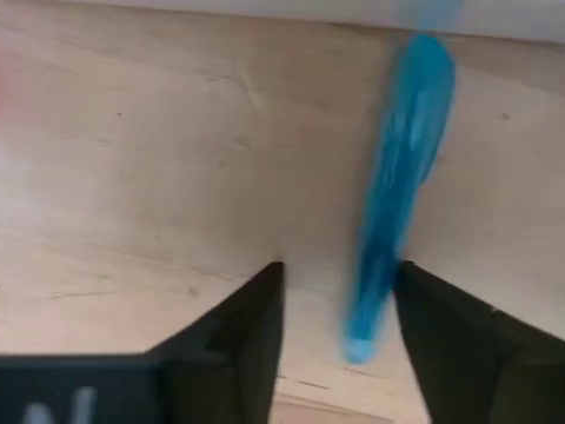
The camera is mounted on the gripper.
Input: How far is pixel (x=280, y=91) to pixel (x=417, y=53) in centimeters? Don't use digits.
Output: Three centimetres.
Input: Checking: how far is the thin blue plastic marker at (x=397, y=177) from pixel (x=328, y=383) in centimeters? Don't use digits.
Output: Seven centimetres.
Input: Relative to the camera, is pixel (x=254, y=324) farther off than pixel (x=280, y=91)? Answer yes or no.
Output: No.
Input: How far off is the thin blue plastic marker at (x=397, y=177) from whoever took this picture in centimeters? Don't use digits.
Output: Ten centimetres.
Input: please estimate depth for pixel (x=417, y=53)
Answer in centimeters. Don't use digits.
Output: Nine centimetres.
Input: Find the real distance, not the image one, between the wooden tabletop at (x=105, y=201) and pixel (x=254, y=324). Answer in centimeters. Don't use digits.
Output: Six centimetres.
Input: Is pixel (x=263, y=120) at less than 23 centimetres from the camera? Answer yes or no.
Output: Yes.
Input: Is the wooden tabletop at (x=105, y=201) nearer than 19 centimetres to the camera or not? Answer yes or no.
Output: Yes.
